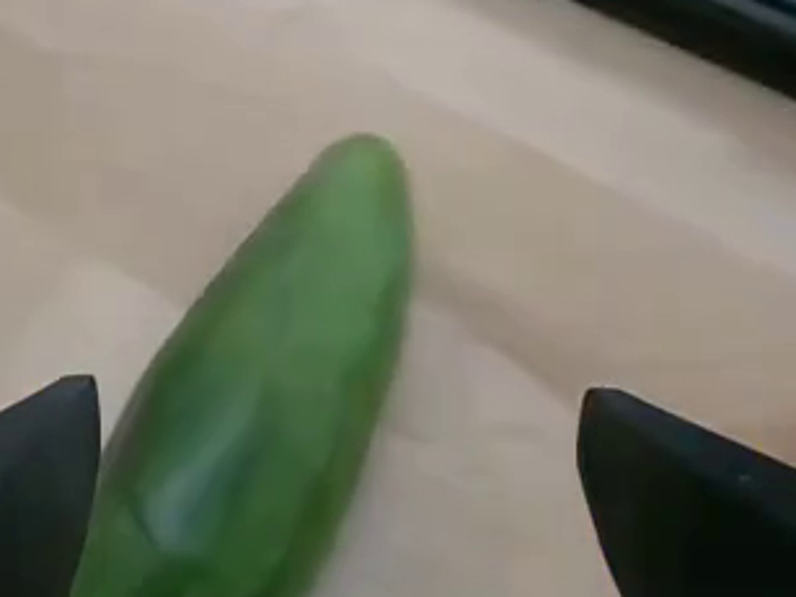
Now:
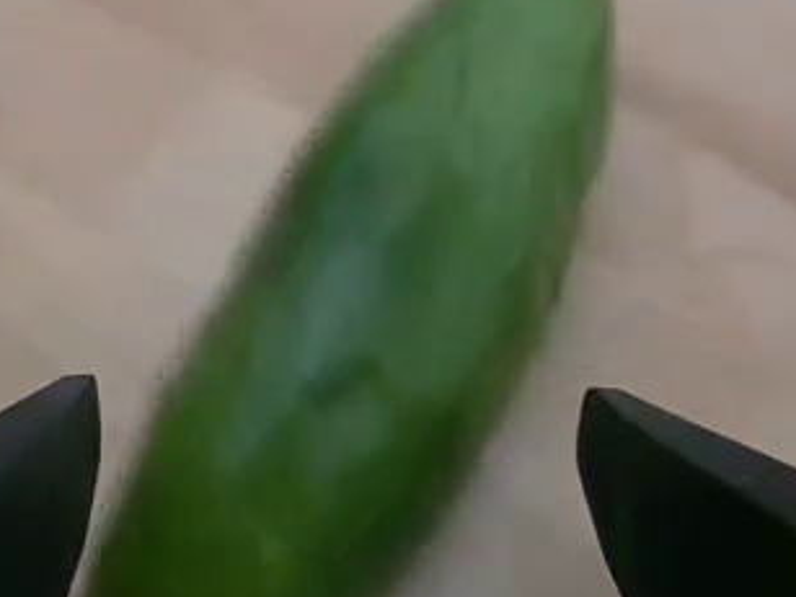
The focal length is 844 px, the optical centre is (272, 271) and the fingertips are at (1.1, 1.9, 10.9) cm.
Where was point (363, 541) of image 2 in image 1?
out of view
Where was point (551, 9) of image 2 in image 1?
[360, 242]
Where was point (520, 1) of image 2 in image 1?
[336, 234]
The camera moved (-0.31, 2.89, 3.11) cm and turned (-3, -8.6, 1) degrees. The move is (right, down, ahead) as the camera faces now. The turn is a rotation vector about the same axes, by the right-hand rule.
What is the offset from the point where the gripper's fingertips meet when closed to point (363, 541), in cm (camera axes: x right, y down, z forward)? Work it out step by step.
Same point in image 1: out of view, so can't triangulate
Depth ≈ 11.4 cm
Right of the camera = (x − centre x) × depth / focal length = (363 − 272) × 11.4 / 844 = 1.2 cm
Down from the camera = (y − centre y) × depth / focal length = (541 − 271) × 11.4 / 844 = 3.6 cm
Offset = (right, down, depth) − fingertips = (1.2, 3.6, 11.4) − (1.1, 1.9, 10.9) = (0.1, 1.7, 0.5) cm
Is that point where the fingertips would close? no
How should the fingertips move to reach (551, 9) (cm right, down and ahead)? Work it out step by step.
Same point in image 1: (360, 242)
Lens distortion: small
Corrected for the turn = (360, 242) rotated by (3, 8.6, -1) degrees = (491, 193)
Disparity in y = 193 − 9 = 184 px
Pixels from centre = 193 − 271 = -78 px
Depth = (focal length × move down − pixels from centre × move ahead) / disparity = (844 × 2.89 − (-78) × 3.11) / 184 = (2439.16 − (-242.58)) / 184 = 2681.74 / 184 = 14.6 cm
Right of the camera = (x − centre x) × depth / focal length = (551 − 272) × 14.6 / 844 = 4.8 cm
Down from the camera = (y − centre y) × depth / focal length = (9 − 271) × 14.6 / 844 = -4.5 cm
Offset = (right, down, depth) − fingertips = (4.8, -4.5, 14.6) − (1.1, 1.9, 10.9) = (3.7, -6.4, 3.7) cm
Is that point where the fingertips would close? no
